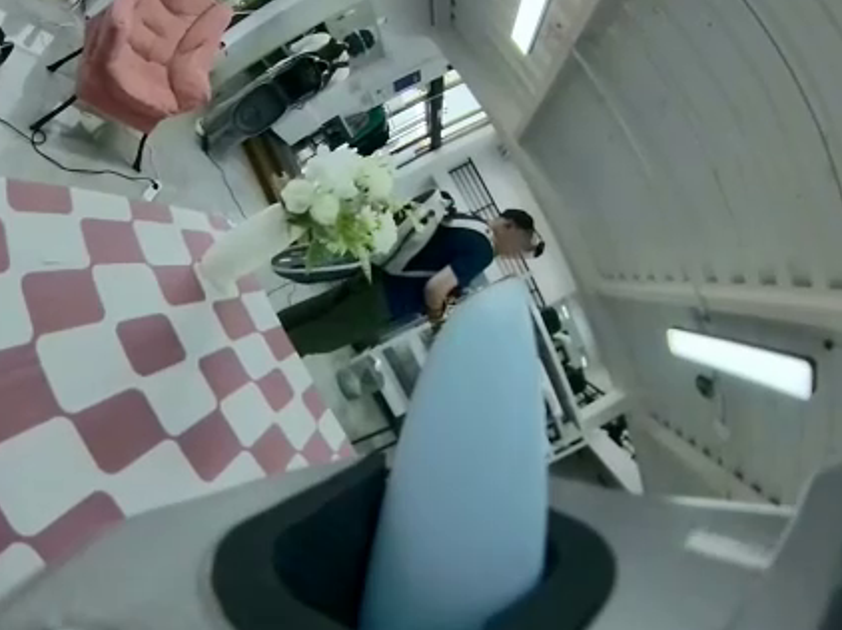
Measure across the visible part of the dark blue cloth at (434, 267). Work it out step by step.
Actual size ≈ 53.0 cm
Edges: (387, 299), (483, 235)
Apparent size = √((483 - 387)² + (299 - 235)²) = 115 px
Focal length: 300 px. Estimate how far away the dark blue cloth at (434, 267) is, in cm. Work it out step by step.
Depth = focal length · actual size / apparent size = 300 · 53.0 / 115 = 138.3 cm
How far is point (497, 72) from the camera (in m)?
2.856
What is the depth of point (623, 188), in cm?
211.7
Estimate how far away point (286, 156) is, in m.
3.233
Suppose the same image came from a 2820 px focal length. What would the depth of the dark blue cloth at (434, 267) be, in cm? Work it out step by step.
Depth = focal length · actual size / apparent size = 2820 · 53.0 / 115 = 1299.7 cm
